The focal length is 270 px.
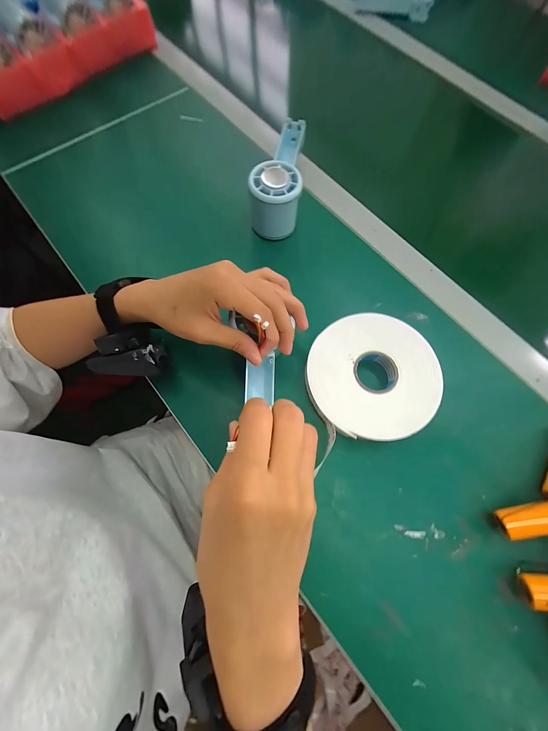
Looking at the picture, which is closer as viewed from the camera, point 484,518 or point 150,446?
point 484,518

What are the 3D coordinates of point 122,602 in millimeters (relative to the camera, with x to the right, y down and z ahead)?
(-109, 171, 194)

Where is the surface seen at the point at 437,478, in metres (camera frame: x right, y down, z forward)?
(0.154, 0.106, 0.253)

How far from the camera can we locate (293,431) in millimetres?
142

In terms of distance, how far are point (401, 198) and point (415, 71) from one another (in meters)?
0.430

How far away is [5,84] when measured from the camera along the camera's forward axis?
1.221ft

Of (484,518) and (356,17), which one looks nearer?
(484,518)

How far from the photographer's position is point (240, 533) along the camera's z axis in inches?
4.53

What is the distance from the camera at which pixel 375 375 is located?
0.280 metres

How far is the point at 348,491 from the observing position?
24.4 cm

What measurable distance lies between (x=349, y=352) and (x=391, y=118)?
0.885 meters

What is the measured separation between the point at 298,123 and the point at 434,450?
411mm

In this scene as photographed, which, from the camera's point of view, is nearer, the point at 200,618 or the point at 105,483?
the point at 200,618

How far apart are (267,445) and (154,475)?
0.298m

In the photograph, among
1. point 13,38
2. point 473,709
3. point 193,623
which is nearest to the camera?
point 193,623

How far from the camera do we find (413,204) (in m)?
1.025

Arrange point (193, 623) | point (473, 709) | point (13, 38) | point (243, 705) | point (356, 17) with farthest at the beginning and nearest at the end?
point (356, 17) > point (13, 38) > point (473, 709) > point (193, 623) > point (243, 705)

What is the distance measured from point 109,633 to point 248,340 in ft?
0.716

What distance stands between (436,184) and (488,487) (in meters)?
1.098

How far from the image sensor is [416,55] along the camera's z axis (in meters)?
0.591

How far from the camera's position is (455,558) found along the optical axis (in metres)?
0.231

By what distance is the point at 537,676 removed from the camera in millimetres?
209

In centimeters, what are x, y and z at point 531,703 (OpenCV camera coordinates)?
(19.6, 25.6, 20.4)
